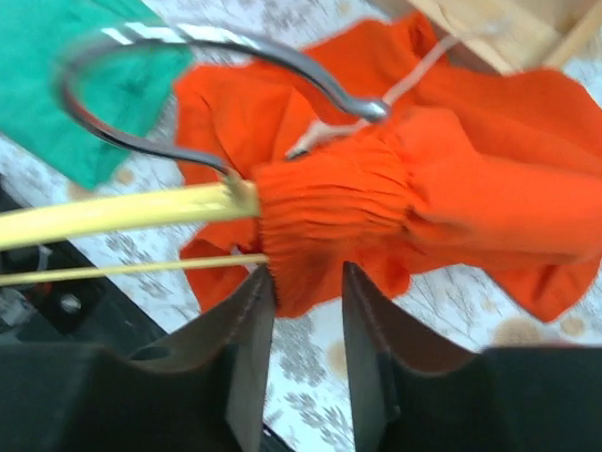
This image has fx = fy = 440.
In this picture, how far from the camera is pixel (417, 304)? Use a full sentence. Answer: Relative to the camera, pixel (417, 304) sits at a depth of 17.5 inches.
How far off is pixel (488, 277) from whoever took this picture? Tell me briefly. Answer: The z-distance from the camera to pixel (488, 277) is 17.2 inches.
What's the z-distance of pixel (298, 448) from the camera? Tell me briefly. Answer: In camera coordinates, pixel (298, 448) has a depth of 17.9 inches.
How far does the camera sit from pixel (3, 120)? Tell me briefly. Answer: The camera is separated from pixel (3, 120) by 20.0 inches.
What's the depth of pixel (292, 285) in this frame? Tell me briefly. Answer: The picture puts pixel (292, 285) at a depth of 5.6 inches.
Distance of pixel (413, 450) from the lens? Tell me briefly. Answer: The picture puts pixel (413, 450) at a depth of 2.2 inches.
